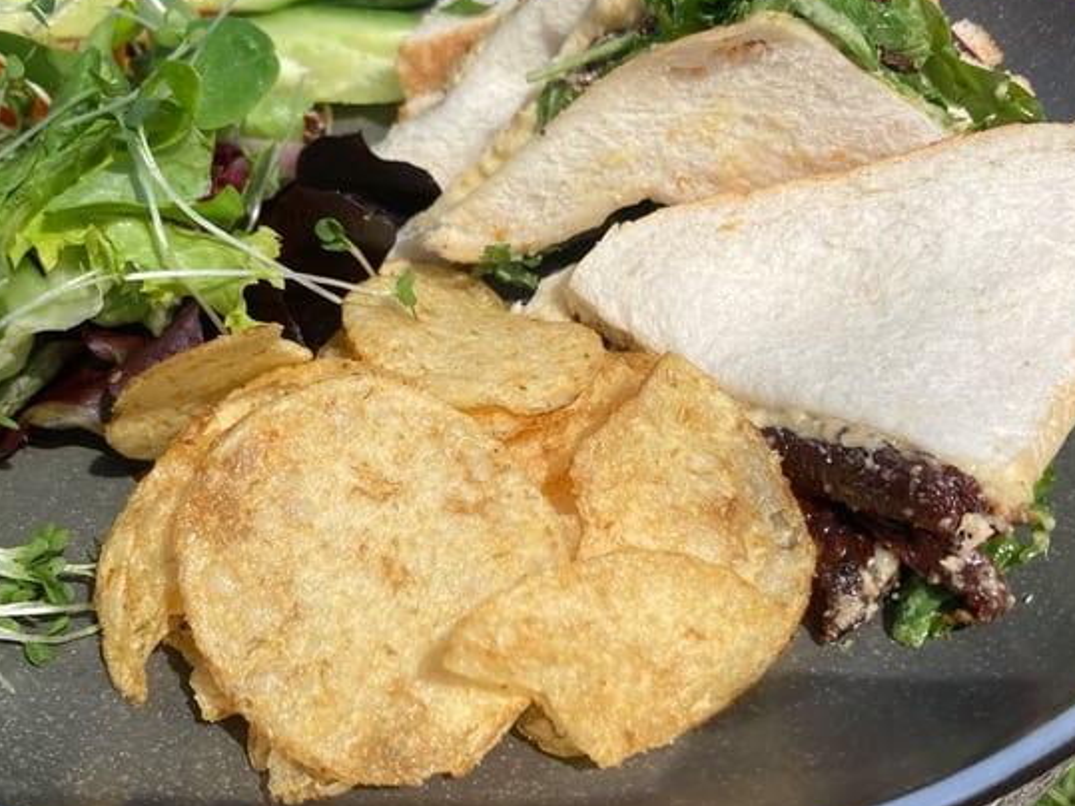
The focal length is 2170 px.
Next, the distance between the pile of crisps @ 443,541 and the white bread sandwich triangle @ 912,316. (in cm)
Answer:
About 9 centimeters apart.
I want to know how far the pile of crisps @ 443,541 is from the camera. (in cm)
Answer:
Roughly 34 centimeters.
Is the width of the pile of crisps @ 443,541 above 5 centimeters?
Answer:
Yes.
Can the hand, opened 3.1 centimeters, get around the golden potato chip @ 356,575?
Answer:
No.
